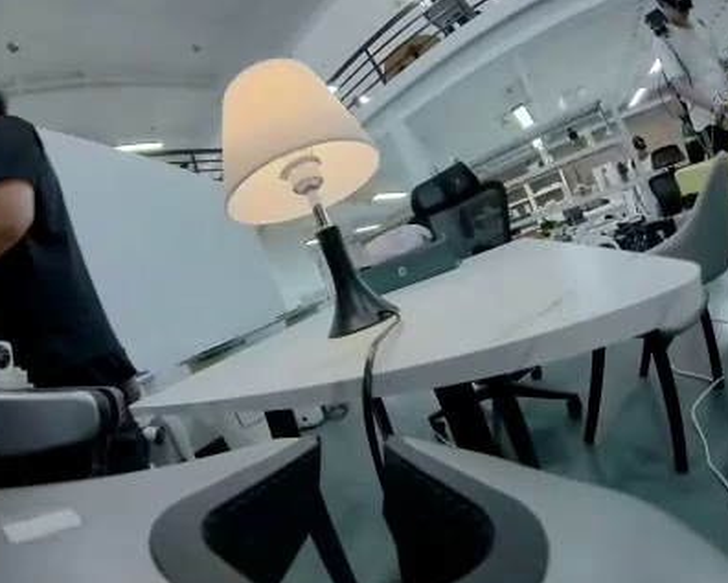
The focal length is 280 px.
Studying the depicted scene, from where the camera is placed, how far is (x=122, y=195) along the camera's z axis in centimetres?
160.4

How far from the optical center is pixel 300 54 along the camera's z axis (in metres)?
3.712

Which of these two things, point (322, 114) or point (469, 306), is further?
point (322, 114)

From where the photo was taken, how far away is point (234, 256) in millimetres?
2215

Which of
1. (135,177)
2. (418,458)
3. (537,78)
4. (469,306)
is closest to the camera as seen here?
(418,458)

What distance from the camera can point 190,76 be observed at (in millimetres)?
3512

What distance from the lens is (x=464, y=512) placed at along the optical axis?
0.059 meters

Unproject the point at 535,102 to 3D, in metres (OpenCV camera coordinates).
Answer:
(2.198, -2.414, 2.884)

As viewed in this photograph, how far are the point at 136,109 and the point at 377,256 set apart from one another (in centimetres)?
528.6

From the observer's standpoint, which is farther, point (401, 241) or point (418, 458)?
point (401, 241)

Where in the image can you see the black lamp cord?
(366, 372)

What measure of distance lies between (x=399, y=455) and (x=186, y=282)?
2181mm

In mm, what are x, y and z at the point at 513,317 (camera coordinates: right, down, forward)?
(90, 15, 156)

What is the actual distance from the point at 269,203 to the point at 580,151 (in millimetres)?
3054

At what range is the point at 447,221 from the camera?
1.387m

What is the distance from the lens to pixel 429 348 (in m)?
0.164

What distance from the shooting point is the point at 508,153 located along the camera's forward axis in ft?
10.073

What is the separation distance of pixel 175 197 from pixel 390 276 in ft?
7.113
